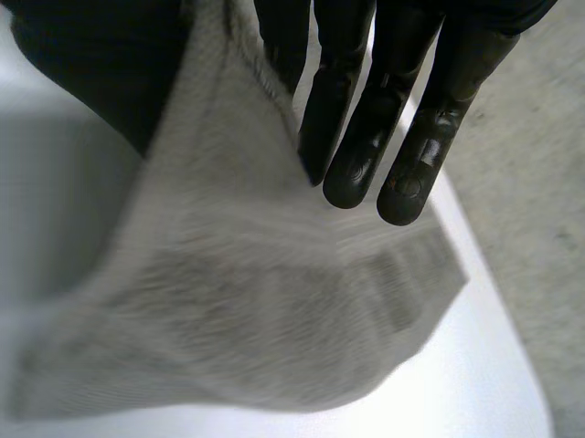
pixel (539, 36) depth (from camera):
19 in
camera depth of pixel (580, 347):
20 in
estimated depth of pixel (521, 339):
21 in
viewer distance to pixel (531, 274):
21 in
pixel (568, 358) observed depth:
20 in
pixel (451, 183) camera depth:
22 in
